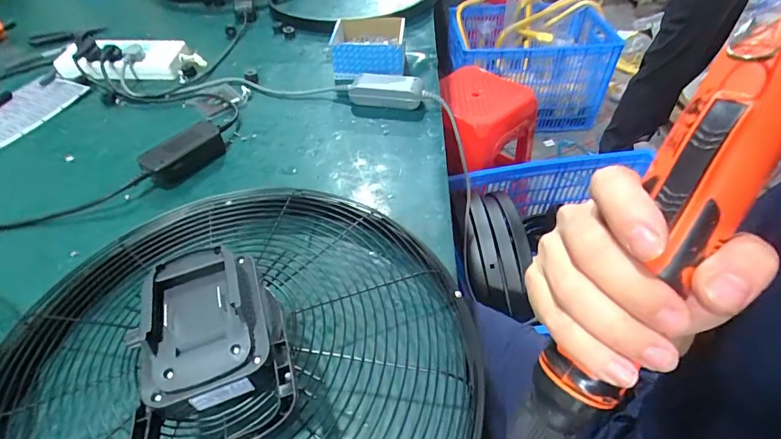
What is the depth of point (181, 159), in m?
0.59
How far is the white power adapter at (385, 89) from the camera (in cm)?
70.8
